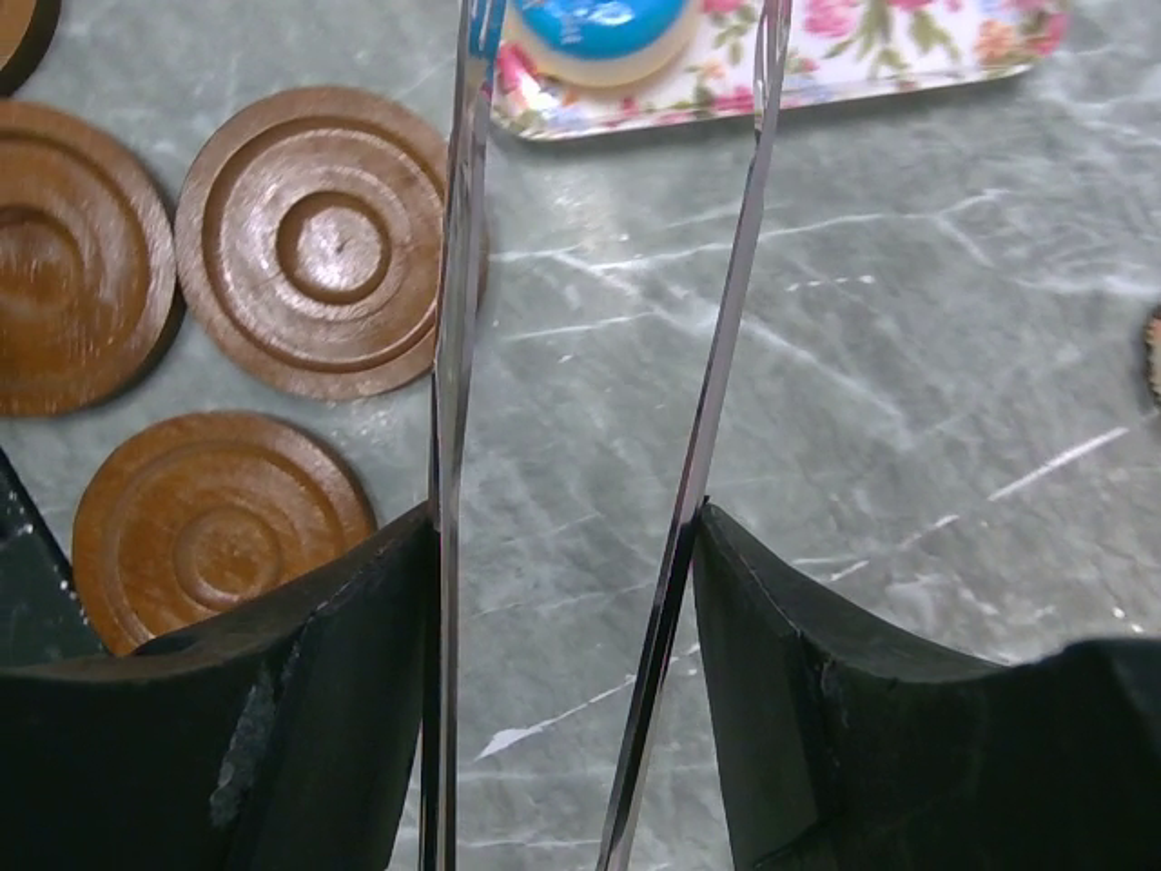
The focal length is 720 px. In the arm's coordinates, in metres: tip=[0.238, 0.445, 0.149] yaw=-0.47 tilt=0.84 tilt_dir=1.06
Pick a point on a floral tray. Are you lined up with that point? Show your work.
Floral tray: at (857, 49)
Going straight down, the gripper lands at: (570, 469)
Offset right in the picture ≈ 0.106 m
Offset up in the picture ≈ 0.156 m
Picture right, in the arm's axes = (cos(yaw), sin(yaw)) = (cos(-0.47), sin(-0.47)) = (0.892, -0.453)
Picture up, in the arm's axes = (-sin(yaw), cos(yaw)) = (0.453, 0.892)
Move = offset right × picture right + offset up × picture up = 0.106 × (0.892, -0.453) + 0.156 × (0.453, 0.892) = (0.165, 0.091) m
Goal = tip + move = (0.238, 0.445) + (0.165, 0.091) = (0.403, 0.536) m
Distance to move = √(0.165² + 0.091²) = 0.188 m
Lined up (within 0.02 m)? 0.188 ≥ 0.02, so no
